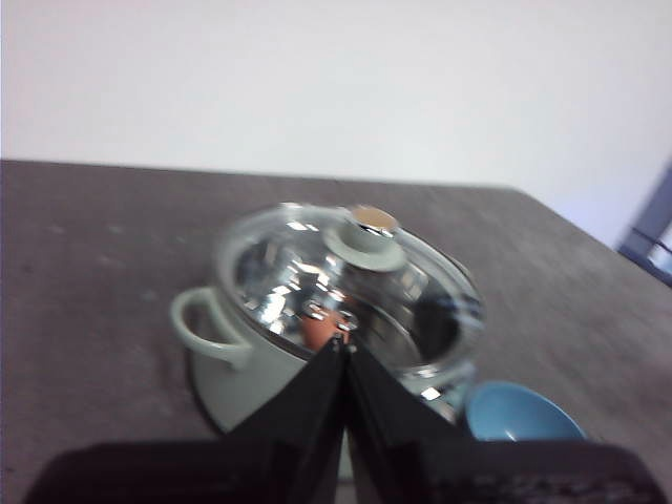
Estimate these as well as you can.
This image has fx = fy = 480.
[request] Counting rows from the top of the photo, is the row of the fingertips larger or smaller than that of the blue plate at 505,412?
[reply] Smaller
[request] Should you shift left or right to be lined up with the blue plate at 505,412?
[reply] Right
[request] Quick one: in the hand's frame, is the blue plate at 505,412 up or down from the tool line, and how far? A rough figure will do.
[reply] Down 236 millimetres
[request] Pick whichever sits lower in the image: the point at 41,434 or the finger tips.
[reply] The point at 41,434
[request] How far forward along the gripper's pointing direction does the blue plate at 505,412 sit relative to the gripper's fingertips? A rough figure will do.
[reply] 266 millimetres
